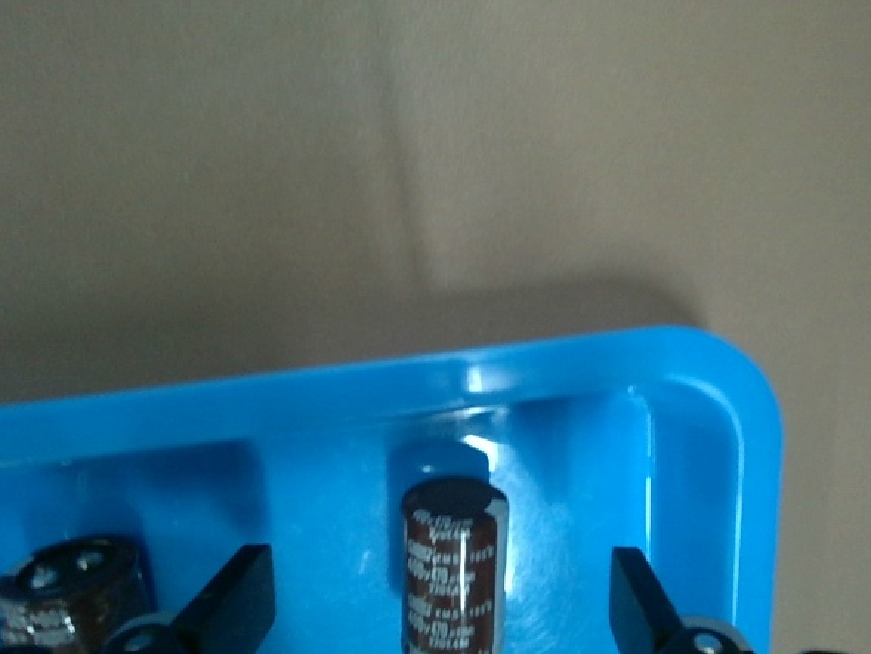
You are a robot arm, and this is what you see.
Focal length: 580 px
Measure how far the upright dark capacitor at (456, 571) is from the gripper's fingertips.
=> 2 cm.
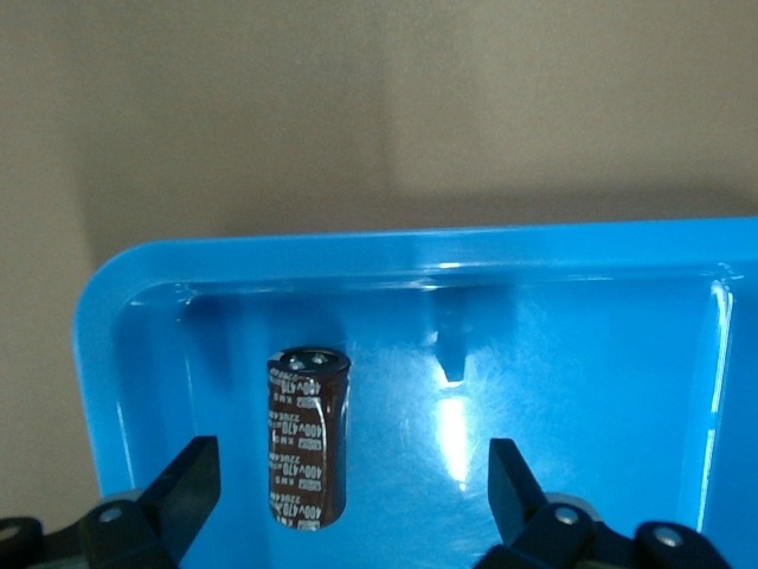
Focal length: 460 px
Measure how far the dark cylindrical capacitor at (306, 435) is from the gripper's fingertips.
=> 2 cm.
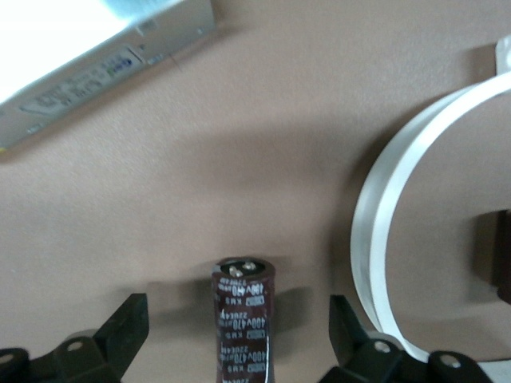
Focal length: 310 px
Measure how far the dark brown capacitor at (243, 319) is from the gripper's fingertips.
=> 4 cm.
